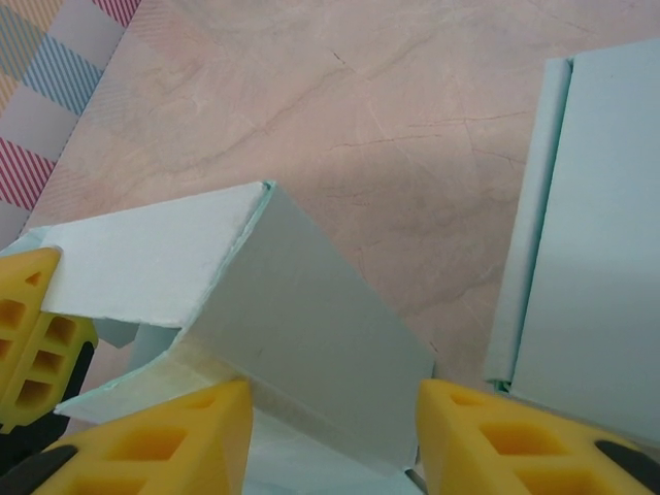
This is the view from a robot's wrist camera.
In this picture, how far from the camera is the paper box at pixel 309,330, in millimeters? About 103mm from the camera.
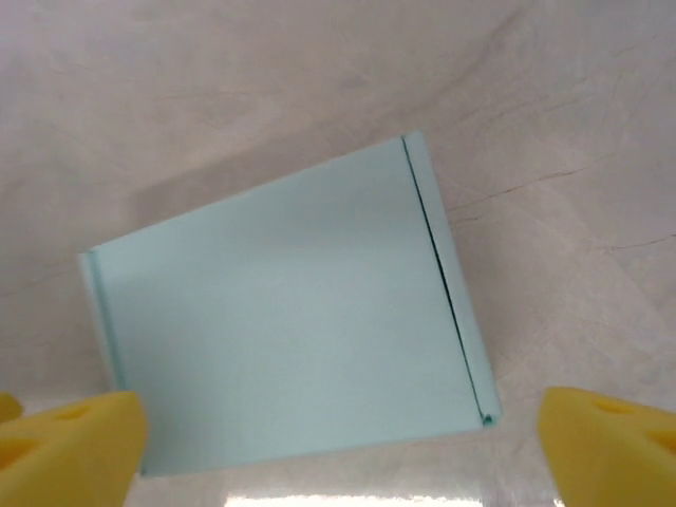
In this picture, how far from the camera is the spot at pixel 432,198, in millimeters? About 141mm from the camera.
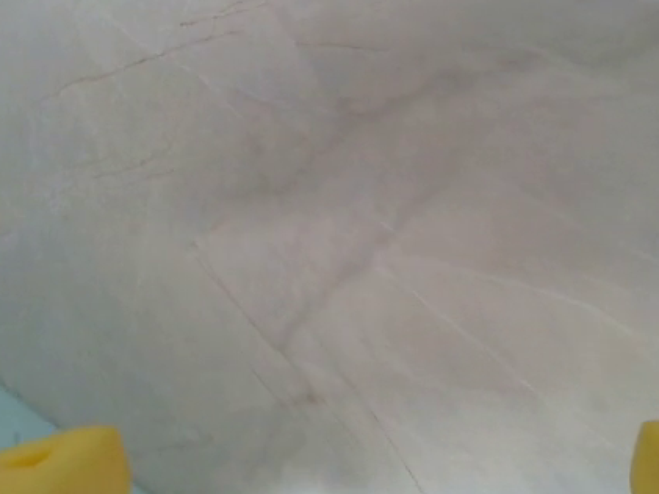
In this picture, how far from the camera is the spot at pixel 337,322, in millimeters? About 176mm from the camera.
